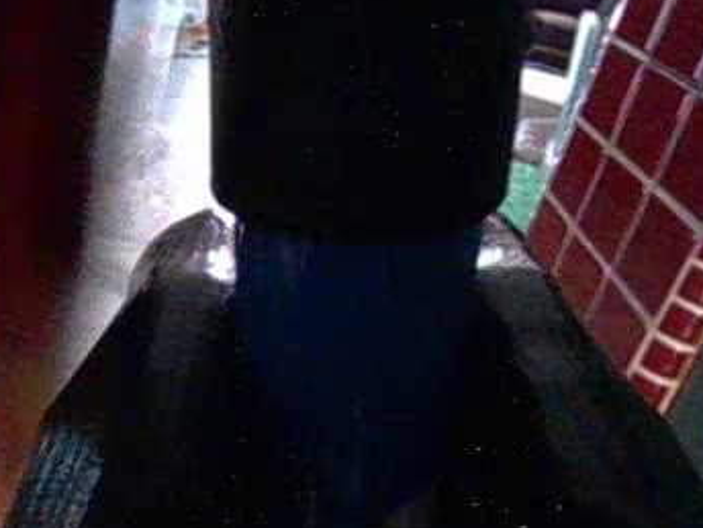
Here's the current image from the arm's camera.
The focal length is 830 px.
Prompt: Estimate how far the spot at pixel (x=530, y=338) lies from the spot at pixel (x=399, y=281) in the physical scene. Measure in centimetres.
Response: Estimated: 1.3 centimetres.

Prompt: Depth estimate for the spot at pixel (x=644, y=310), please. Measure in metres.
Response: The camera is 0.445 metres from the spot at pixel (x=644, y=310).

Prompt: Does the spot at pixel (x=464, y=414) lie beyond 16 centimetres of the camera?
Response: No

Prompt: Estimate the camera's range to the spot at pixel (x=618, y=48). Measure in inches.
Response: Depth: 20.4 inches.

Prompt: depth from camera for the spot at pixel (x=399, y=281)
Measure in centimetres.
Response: I'd estimate 6.3 centimetres.

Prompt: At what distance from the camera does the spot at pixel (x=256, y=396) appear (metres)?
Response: 0.070 metres from the camera.

